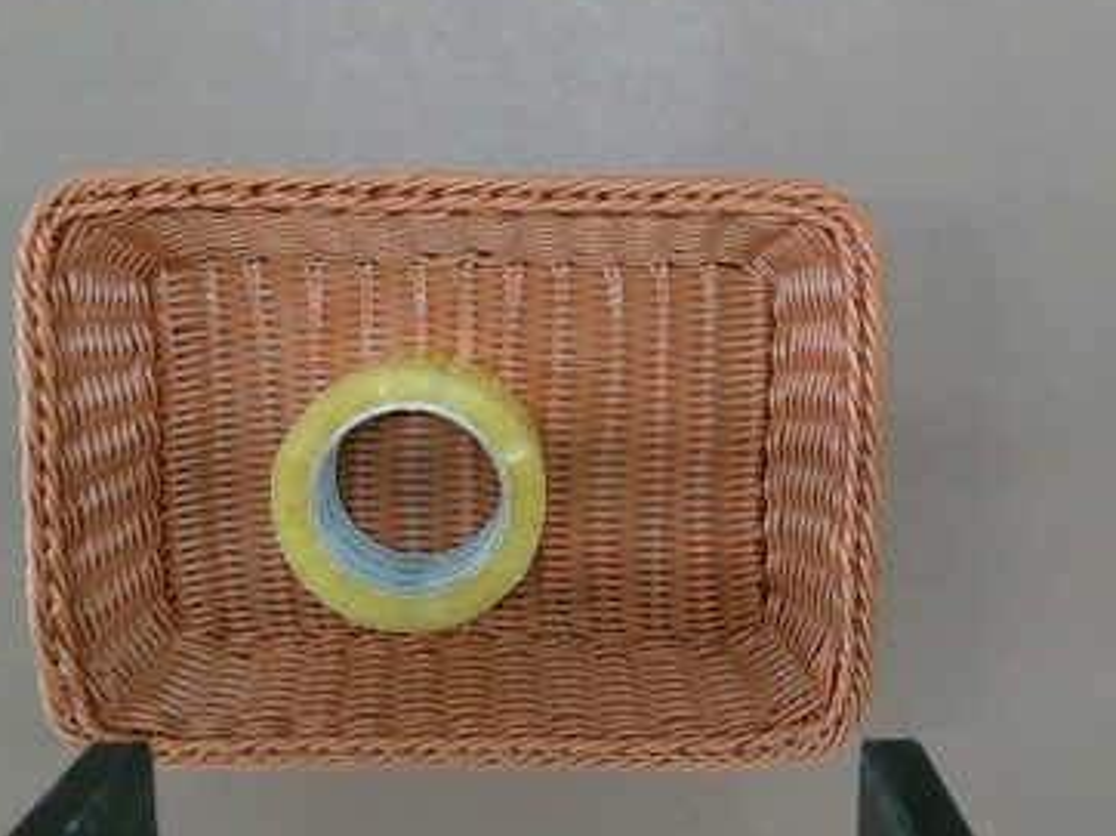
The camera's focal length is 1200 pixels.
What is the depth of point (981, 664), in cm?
56.7
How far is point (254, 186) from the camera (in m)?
0.461
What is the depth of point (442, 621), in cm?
49.9
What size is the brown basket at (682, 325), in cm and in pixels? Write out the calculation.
Actual size ≈ 32.5 cm
Edges: (27, 465), (878, 473)
Size in pixels = √((878 - 27)² + (473 - 465)²) = 851 px
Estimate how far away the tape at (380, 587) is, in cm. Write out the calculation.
Actual size ≈ 11.0 cm
Edges: (272, 493), (544, 493)
Size in pixels = 544 - 272 = 272 px
Distance = focal length · actual size / size in pixels = 1200 · 11.0 / 272 = 48.5 cm
